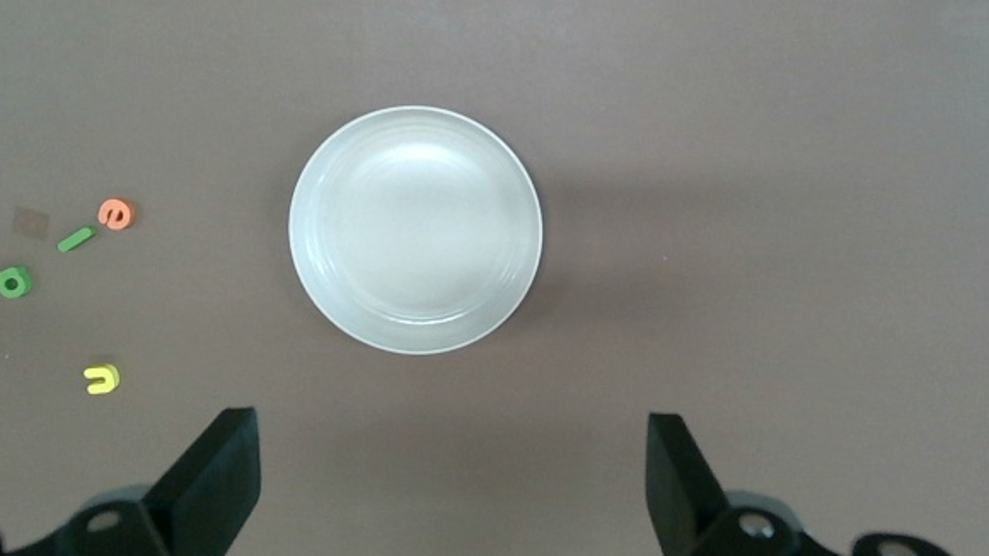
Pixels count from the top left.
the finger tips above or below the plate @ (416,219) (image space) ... below
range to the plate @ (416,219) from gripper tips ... 14.8 inches
